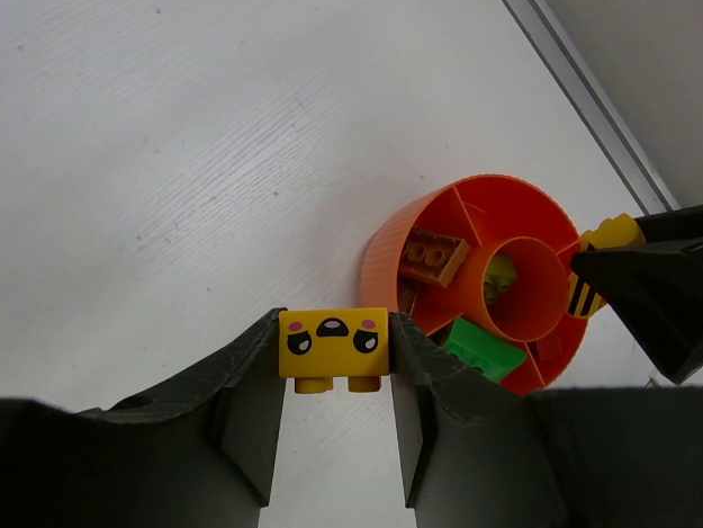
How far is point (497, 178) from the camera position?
0.286m

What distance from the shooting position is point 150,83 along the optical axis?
1.034 ft

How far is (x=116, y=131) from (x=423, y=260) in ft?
0.755

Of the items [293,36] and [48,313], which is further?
[293,36]

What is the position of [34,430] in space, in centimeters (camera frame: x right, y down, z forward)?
(-2.7, 1.4, 3.7)

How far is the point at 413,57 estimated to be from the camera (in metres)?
0.378

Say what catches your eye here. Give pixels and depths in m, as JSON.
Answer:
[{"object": "face brick", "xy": [334, 348], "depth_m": 0.126}]

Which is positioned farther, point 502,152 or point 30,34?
point 502,152

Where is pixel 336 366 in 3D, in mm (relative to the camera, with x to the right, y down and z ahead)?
(-4, 29, 125)

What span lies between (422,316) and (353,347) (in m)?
0.179

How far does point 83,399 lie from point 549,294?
313 millimetres

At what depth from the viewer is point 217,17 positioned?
0.332m

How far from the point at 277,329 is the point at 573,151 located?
40.0 centimetres

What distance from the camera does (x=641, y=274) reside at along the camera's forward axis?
20.4cm

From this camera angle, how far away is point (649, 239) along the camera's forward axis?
234mm

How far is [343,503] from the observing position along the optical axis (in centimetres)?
34.0

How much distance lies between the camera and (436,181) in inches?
14.90

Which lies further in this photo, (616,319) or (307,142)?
(616,319)
